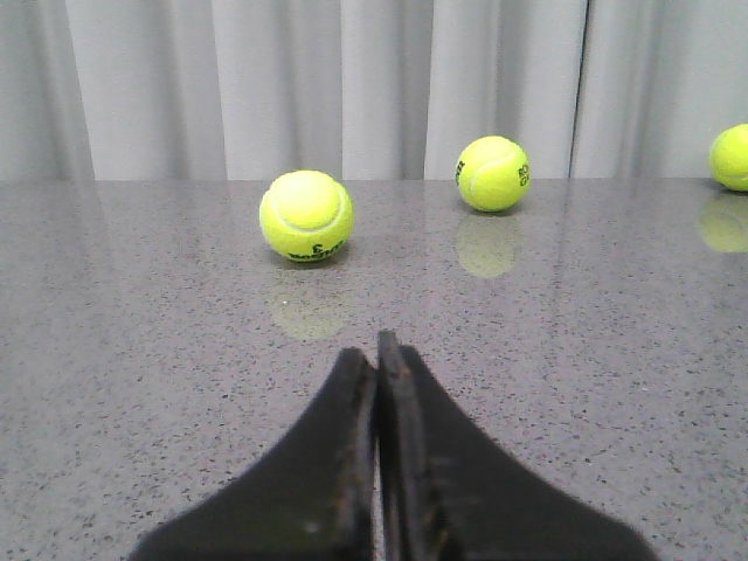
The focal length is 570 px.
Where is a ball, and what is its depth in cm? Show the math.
Position in the image: (305, 207)
Edges: (260, 215), (353, 215)
Size in the image = 353 - 260 = 93 px
True size ≈ 6.6 cm
Distance from the camera = focal length × true size / size in the image = 570 × 6.6 / 93 = 40.5 cm
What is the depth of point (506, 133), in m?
0.649
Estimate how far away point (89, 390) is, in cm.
28.0
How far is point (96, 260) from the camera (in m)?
0.441
